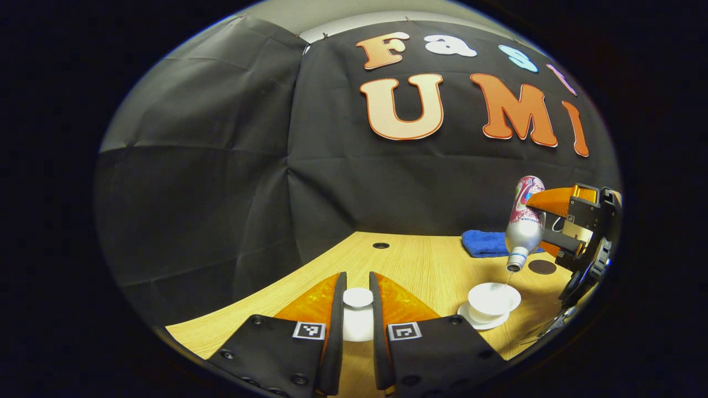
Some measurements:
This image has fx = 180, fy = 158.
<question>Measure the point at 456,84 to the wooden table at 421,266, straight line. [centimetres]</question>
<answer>~68.9 cm</answer>
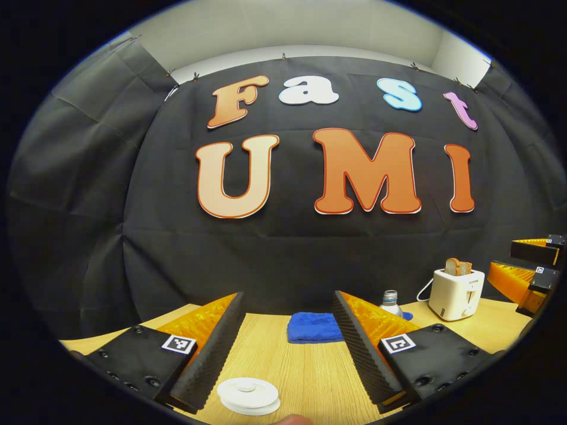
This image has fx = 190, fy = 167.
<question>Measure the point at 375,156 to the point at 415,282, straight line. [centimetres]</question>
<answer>~49.0 cm</answer>
